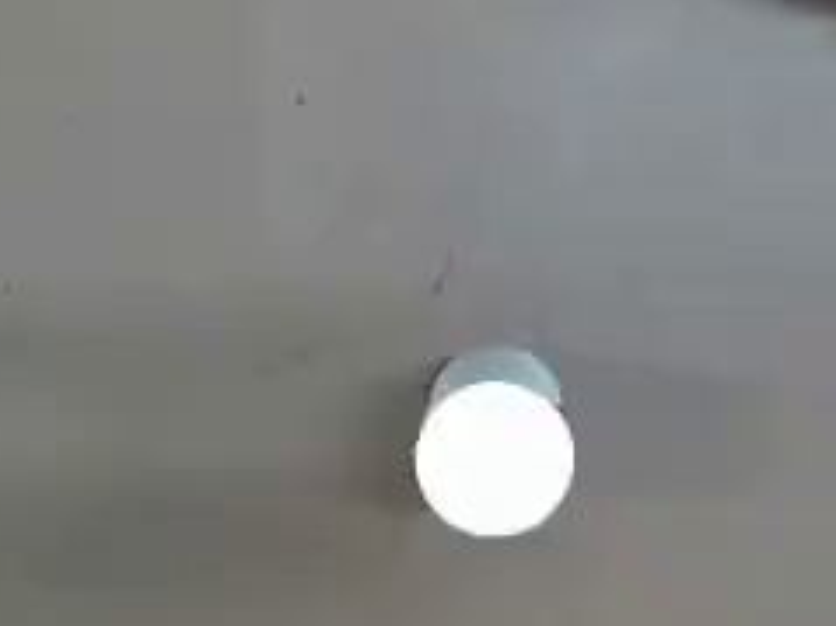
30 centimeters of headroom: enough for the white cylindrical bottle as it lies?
Yes
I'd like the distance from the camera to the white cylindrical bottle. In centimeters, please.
It's about 49 centimeters away.
